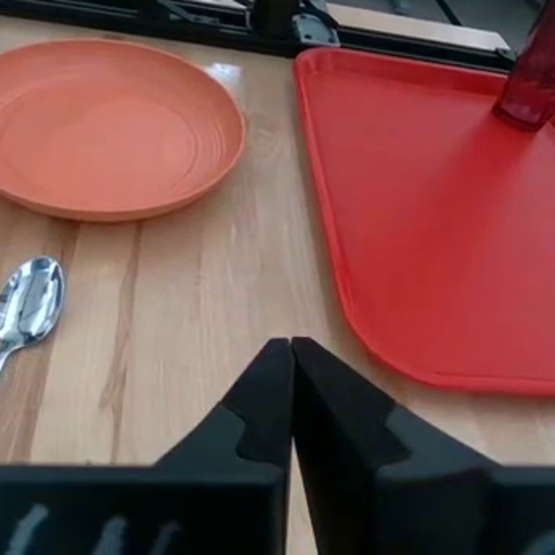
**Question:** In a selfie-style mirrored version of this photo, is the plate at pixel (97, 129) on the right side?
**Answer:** yes

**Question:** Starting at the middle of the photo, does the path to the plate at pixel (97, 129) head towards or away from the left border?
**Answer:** towards

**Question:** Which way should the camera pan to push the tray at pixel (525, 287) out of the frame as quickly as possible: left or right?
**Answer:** left

